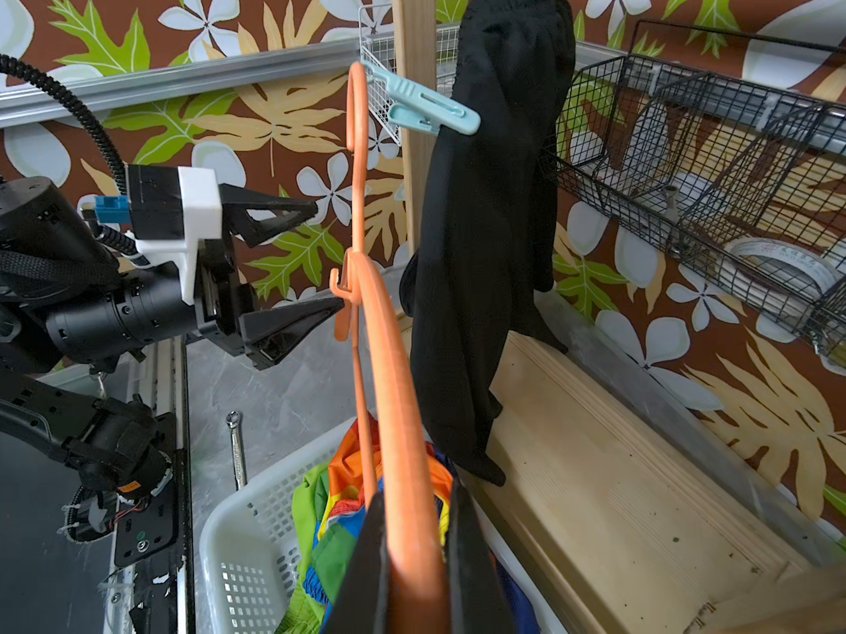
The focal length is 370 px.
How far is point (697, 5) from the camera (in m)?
0.416
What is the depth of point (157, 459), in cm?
51.5
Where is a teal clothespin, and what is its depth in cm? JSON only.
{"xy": [424, 109], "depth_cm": 21.6}
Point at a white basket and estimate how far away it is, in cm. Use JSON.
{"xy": [249, 546], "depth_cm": 42.6}
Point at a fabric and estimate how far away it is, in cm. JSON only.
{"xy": [479, 264], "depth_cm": 29.2}
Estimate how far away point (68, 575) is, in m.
0.459
